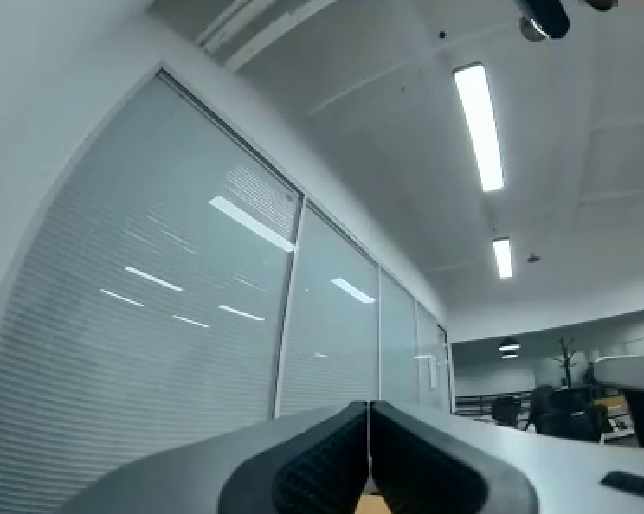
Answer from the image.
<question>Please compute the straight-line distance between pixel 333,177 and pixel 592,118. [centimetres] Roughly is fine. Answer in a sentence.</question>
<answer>The real-world distance between pixel 333,177 and pixel 592,118 is approximately 292 centimetres.</answer>
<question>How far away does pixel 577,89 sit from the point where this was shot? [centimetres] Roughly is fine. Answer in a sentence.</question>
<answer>Pixel 577,89 sits 158 centimetres from the camera.</answer>
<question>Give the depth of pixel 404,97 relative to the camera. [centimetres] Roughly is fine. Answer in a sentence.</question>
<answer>The depth of pixel 404,97 is 211 centimetres.</answer>
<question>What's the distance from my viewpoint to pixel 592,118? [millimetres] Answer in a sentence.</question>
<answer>Seen from the camera, pixel 592,118 lies at a depth of 1755 millimetres.</answer>
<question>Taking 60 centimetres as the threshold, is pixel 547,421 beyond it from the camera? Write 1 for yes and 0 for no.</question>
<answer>1</answer>
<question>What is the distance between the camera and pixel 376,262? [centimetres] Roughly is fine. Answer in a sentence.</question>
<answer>From the lens, pixel 376,262 is about 234 centimetres away.</answer>
